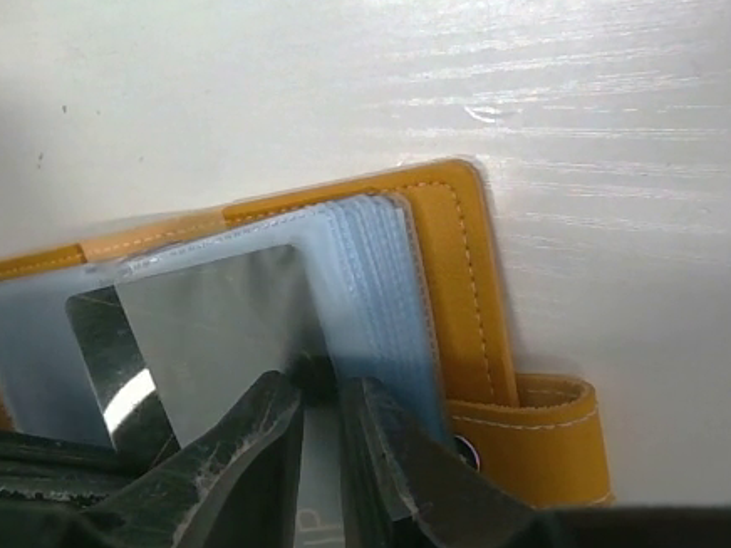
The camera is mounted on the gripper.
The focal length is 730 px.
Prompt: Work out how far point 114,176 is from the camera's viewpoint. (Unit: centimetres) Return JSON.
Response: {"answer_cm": 17.5}

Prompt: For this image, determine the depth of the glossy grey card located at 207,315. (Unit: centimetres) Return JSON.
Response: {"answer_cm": 16.1}

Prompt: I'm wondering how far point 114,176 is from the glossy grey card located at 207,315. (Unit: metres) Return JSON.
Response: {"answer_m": 0.045}

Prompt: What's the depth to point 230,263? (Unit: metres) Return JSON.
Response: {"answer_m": 0.155}

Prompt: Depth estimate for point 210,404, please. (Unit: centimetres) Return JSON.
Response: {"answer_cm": 16.7}

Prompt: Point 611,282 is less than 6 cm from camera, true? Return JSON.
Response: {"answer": false}

